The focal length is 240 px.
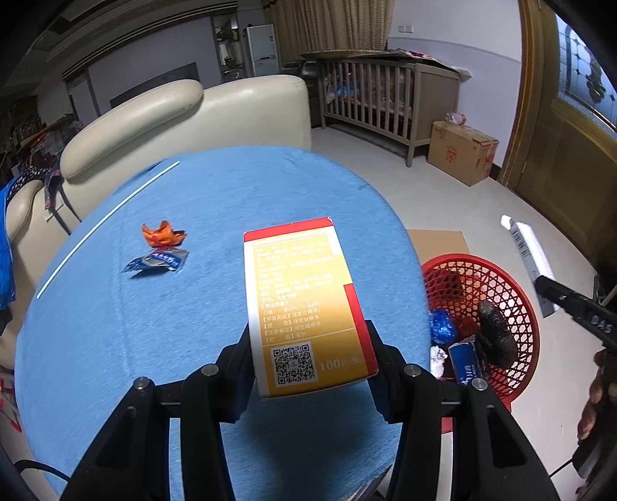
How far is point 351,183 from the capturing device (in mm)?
382

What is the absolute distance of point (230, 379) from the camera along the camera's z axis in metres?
0.073

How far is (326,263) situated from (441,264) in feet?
0.963

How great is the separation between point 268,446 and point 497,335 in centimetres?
33.2

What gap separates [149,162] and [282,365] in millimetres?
763

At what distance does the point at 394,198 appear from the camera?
1.378m

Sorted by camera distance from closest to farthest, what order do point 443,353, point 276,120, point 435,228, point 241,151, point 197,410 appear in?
point 197,410, point 443,353, point 241,151, point 276,120, point 435,228

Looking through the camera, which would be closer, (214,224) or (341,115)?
(214,224)

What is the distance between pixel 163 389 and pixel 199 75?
4.789 m

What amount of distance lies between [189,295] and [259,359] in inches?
8.48

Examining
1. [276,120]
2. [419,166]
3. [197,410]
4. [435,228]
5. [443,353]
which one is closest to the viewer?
[197,410]

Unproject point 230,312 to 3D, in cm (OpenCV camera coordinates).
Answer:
(-8.3, 5.2, 24.1)

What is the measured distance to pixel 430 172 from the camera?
1.574m

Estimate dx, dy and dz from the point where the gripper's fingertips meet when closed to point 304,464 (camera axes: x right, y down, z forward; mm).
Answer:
(-3, 126, 9)

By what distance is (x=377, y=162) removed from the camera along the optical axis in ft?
5.605

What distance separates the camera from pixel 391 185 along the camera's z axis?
147.1 cm

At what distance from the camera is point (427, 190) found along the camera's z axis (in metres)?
1.418

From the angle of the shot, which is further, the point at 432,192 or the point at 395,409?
the point at 432,192

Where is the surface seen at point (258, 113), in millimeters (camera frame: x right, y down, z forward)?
(-157, -481, 636)

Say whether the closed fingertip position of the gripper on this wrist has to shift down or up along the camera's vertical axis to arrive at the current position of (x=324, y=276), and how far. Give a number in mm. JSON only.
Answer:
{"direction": "up", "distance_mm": 29}

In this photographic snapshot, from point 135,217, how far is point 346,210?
43.5 cm

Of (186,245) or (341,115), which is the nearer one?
(186,245)

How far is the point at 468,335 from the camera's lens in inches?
13.07

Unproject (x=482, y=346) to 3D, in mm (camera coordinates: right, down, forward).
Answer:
(254, 120, 260)

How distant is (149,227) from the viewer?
370mm

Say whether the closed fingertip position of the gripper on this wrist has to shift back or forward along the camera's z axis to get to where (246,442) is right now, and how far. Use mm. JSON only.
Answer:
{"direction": "forward", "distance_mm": 24}

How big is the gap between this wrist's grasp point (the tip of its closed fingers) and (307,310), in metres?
0.040
